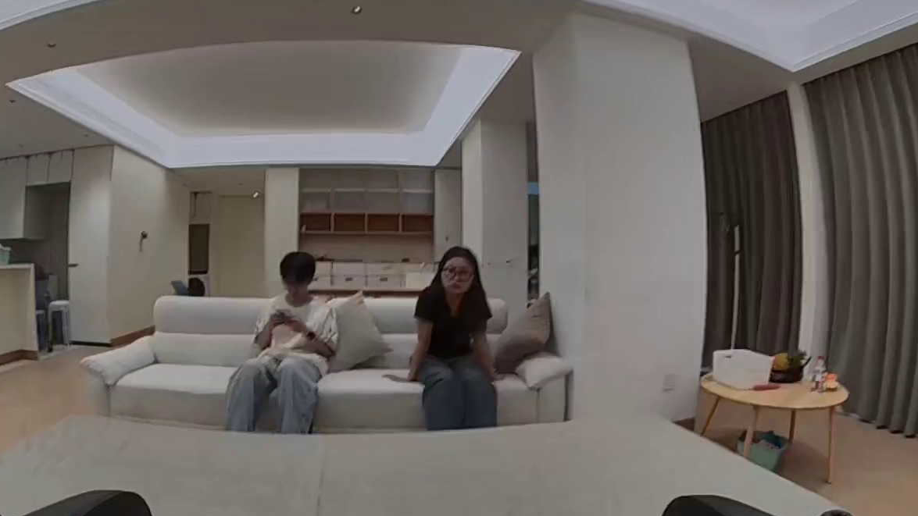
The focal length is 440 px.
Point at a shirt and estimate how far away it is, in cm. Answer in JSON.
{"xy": [455, 332], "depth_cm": 226.4}
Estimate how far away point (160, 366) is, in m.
2.44
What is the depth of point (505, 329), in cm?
256.5
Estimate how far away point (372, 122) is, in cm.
500.2
